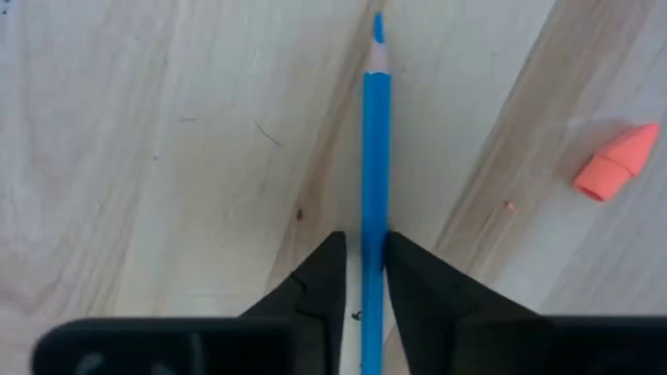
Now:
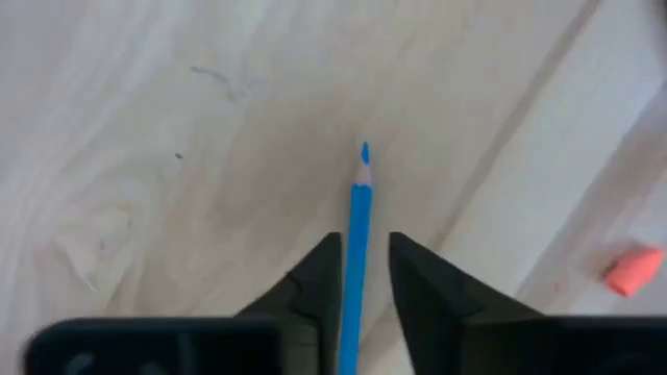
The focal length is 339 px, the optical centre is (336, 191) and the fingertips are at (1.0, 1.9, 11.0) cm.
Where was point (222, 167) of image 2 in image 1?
out of view
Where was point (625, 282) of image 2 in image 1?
[601, 182]
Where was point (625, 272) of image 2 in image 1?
[601, 167]
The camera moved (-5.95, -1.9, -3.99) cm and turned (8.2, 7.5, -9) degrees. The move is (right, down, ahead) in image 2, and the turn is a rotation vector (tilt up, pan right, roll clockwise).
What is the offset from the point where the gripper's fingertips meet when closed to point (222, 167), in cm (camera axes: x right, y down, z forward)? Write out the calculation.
Same point in image 1: out of view, so can't triangulate
Depth: about 11.6 cm
Right of the camera = (x - centre x) * depth / focal length = (222 - 336) * 11.6 / 339 = -3.9 cm
Down from the camera = (y - centre y) * depth / focal length = (167 - 191) * 11.6 / 339 = -0.8 cm
Offset = (right, down, depth) - fingertips = (-3.9, -0.8, 11.6) - (1.0, 1.9, 11.0) = (-4.9, -2.7, 0.6) cm
Is that point where the fingertips would close? no
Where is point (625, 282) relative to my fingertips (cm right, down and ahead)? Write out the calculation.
Same point in image 1: (601, 182)
Lens distortion: small
Corrected for the turn = (601, 182) rotated by (-8.2, -7.5, 9) degrees = (534, 265)
Shift in x = 534 - 625 = -91 px
Pixels from centre = 534 - 336 = 198 px
Depth = (focal length * move right - pixels from centre * move ahead) / shift = (339 * (-5.95) - 198 * (-3.99)) / (-91) = (-2017.05 - (-790.02)) / (-91) = -1227.03 / (-91) = 13.5 cm
Right of the camera: about 11.7 cm
Down from the camera: about 3.7 cm
Offset = (right, down, depth) - fingertips = (11.7, 3.7, 13.5) - (1.0, 1.9, 11.0) = (10.7, 1.8, 2.5) cm
Is that point where the fingertips would close? no
